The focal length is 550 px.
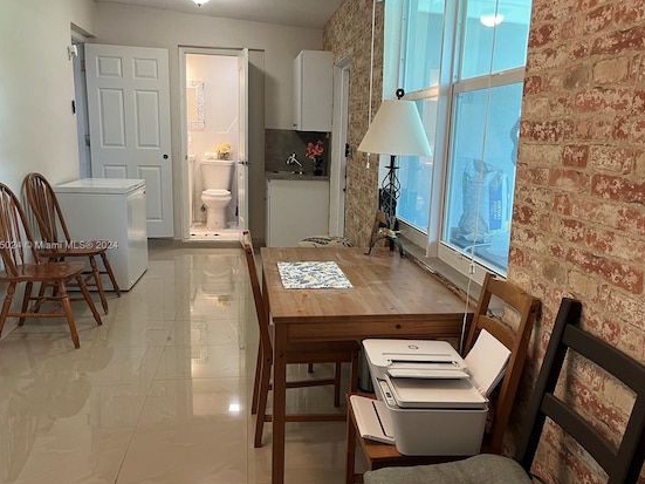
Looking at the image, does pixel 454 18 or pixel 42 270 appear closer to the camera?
pixel 454 18

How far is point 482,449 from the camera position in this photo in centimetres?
175

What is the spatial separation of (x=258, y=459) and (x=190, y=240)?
14.5 feet

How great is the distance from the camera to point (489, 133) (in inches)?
91.7

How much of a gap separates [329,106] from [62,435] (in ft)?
13.7

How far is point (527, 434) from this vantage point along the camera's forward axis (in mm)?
1542

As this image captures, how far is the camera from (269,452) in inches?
93.3

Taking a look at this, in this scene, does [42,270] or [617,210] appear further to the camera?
[42,270]

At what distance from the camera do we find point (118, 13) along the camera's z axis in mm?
5883

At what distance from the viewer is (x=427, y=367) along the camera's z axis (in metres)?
1.76

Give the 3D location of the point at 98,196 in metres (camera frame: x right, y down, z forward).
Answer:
(-1.74, -0.36, 4.39)

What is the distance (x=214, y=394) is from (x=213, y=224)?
4.53 metres

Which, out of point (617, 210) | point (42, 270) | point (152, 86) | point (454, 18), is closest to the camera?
point (617, 210)

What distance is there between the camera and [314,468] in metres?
2.29

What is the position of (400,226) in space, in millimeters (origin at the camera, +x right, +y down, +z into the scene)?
(492, -95, 3448)

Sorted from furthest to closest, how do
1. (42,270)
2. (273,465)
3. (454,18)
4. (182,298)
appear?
1. (182,298)
2. (42,270)
3. (454,18)
4. (273,465)

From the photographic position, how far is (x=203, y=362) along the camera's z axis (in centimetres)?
326

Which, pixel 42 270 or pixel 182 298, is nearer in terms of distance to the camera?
pixel 42 270

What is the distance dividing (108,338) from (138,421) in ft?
3.81

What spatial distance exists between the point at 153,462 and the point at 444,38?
7.69 feet

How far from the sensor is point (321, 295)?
2158mm

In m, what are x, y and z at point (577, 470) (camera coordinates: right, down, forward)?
(0.68, 0.61, 1.45)

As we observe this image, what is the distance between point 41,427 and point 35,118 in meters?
2.51
